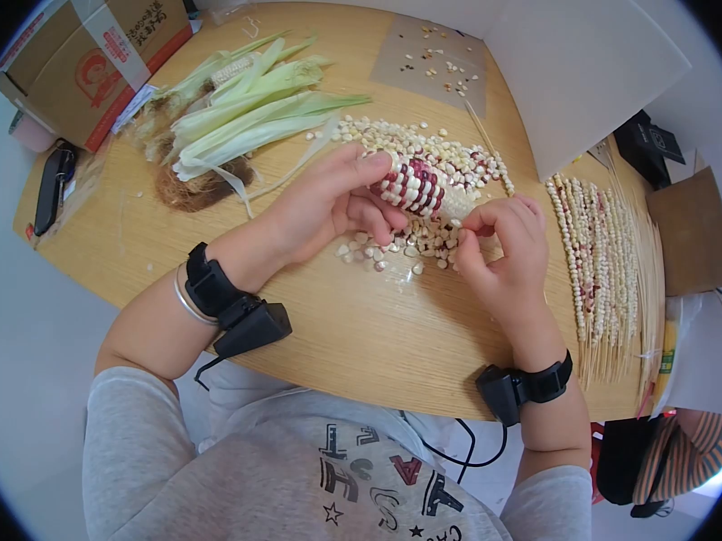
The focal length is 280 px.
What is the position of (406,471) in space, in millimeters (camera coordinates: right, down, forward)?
(42, 188, 209)

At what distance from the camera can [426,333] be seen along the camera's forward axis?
265 millimetres

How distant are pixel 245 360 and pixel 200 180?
19.1 cm

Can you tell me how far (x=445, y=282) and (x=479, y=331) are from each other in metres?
0.065

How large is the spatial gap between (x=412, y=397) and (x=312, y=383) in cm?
10.0

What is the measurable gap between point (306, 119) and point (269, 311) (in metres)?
0.219

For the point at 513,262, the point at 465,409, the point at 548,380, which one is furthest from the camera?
the point at 465,409

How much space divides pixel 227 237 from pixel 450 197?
18.5 centimetres

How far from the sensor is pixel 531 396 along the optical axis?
0.217 m

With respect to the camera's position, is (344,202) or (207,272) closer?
(207,272)

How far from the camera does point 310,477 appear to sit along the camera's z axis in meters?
0.161

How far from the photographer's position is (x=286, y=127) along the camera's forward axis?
0.272 meters

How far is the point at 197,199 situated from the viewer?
25.0cm

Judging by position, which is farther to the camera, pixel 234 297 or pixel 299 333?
pixel 299 333

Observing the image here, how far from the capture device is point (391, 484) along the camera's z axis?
0.202m

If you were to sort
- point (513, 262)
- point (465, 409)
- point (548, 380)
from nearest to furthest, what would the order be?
point (513, 262), point (548, 380), point (465, 409)

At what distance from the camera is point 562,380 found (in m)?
0.203

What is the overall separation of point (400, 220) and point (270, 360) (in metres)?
0.178

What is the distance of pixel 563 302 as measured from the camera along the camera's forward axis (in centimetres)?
28.9

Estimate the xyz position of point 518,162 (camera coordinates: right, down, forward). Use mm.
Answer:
(212, -146, 312)

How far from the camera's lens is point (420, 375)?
25.9 centimetres

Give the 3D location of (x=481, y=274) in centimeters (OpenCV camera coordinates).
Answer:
(9.3, 0.3, 20.0)
